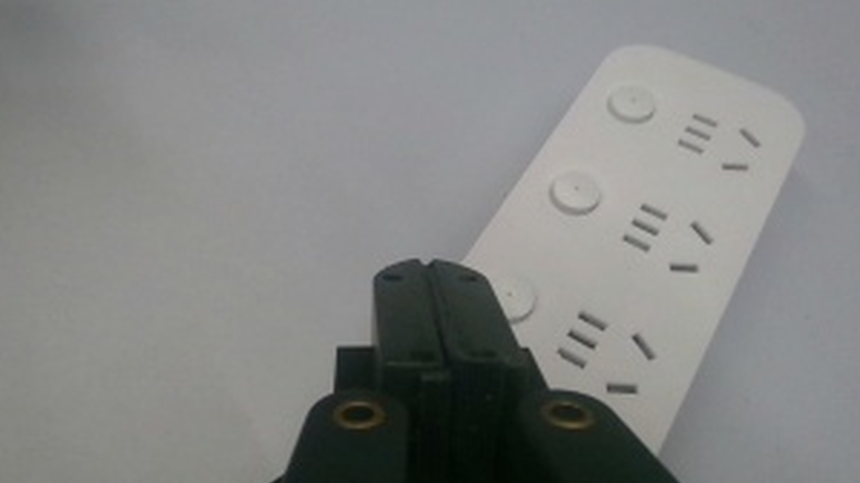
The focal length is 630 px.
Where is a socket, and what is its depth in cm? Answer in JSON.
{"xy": [611, 251], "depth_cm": 17.7}
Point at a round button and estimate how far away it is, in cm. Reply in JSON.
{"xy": [631, 104], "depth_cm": 20.2}
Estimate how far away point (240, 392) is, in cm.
19.4
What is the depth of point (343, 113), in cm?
24.9
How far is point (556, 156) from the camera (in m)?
0.20
